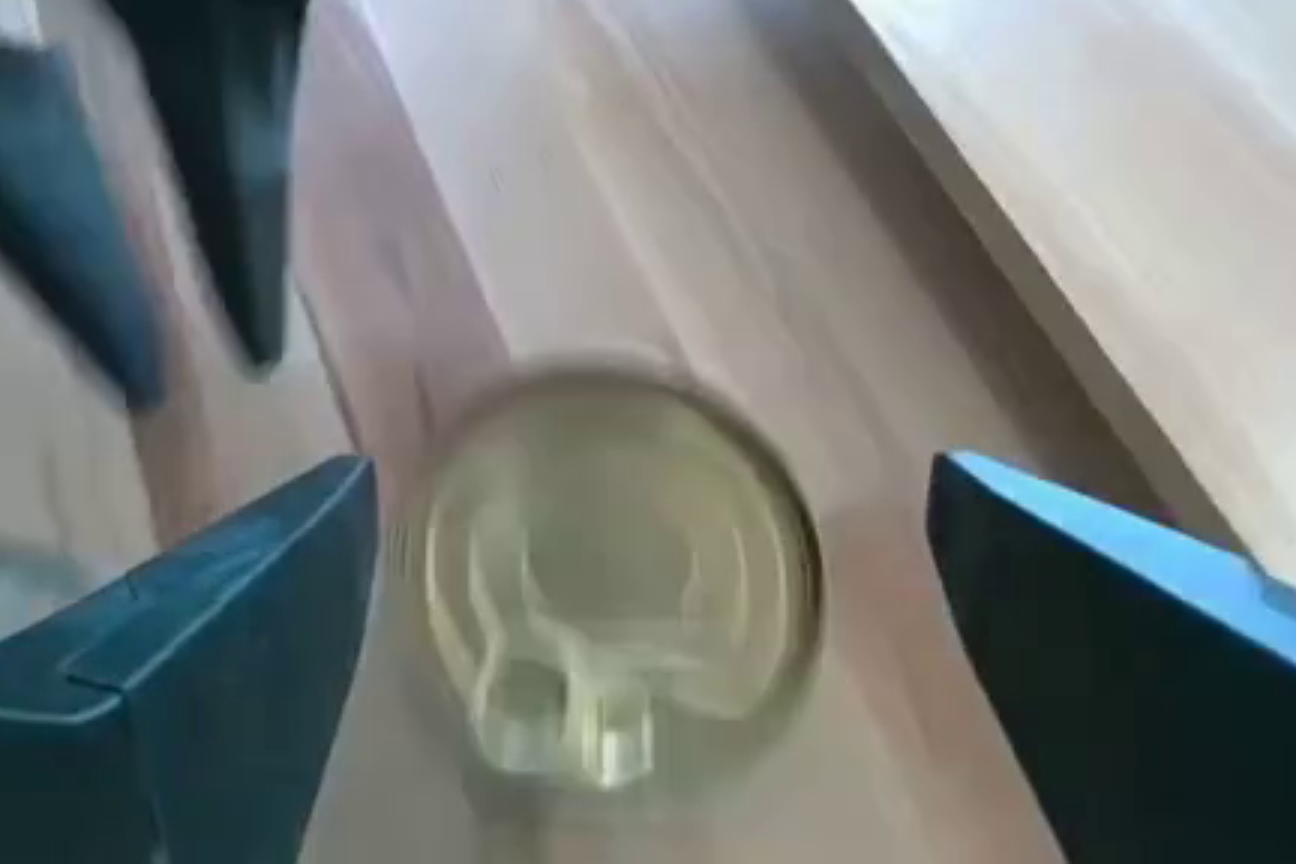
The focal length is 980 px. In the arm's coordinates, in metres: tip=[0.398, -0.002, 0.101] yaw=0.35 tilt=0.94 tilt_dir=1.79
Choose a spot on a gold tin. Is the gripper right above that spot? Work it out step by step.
Gold tin: at (607, 577)
Spot straight below the gripper: (548, 678)
Offset right in the picture ≈ 0.012 m
Offset up in the picture ≈ 0.020 m
Picture right, in the arm's axes = (cos(yaw), sin(yaw)) = (cos(0.35), sin(0.35)) = (0.939, 0.343)
Picture up, in the arm's axes = (-sin(yaw), cos(yaw)) = (-0.343, 0.939)
Move = offset right · picture right + offset up · picture up = 0.012 · (0.939, 0.343) + 0.020 · (-0.343, 0.939) = (0.004, 0.023) m
New position = tip + move = (0.398, -0.002) + (0.004, 0.023) = (0.402, 0.021) m
Length of the move = √(0.004² + 0.023²) = 0.023 m
Lined up (within 0.02 m)? 0.023 ≥ 0.02, so no
